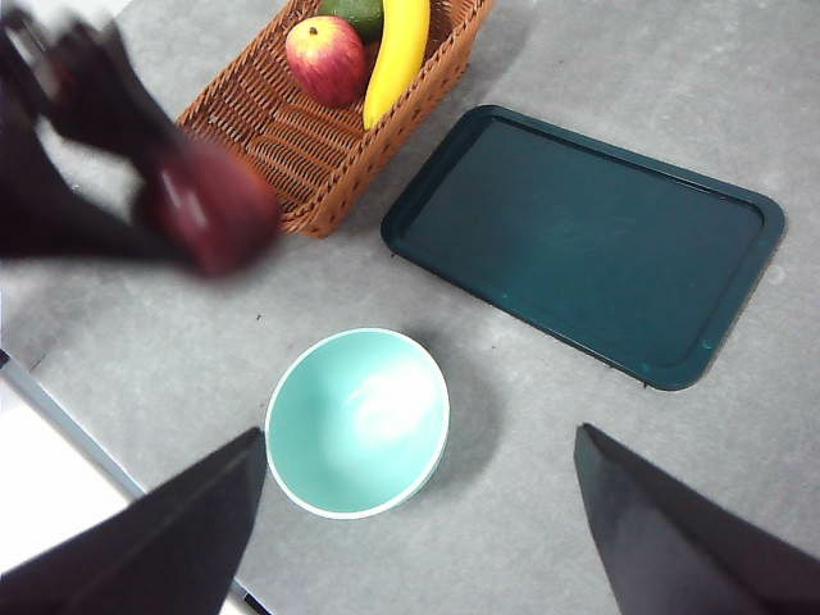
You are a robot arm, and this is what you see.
Q: Using clock directions with 12 straight ahead, is the plum located at (210, 205) nearer 9 o'clock or 3 o'clock for someone behind the camera facing the same way?
A: 9 o'clock.
Q: Which side edge of the frame is the plum located at (210, 205) farthest from: right or left?
A: Right.
